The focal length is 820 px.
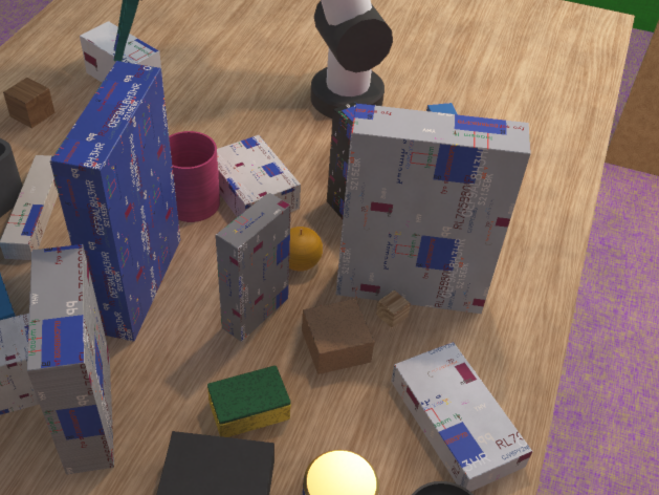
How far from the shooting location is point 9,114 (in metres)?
1.36

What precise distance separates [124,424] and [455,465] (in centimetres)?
39.5

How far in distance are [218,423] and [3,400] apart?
25.9cm

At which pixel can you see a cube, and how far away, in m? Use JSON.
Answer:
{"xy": [393, 308], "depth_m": 1.088}

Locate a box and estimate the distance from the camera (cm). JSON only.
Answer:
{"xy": [122, 194], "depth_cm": 92.4}

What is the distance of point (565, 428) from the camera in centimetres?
209.0

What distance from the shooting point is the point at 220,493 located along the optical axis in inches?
34.55

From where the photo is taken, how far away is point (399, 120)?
0.95m

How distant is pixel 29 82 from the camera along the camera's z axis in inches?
53.12

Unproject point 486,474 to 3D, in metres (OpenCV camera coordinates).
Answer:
(0.178, 0.256, 0.930)

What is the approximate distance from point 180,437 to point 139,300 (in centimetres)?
21.4

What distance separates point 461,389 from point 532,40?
866 millimetres

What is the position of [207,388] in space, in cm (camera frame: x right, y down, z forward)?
(-14.6, 17.0, 98.0)

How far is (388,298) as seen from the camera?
110.0 centimetres

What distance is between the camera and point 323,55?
5.045 feet

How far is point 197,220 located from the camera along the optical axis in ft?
4.00
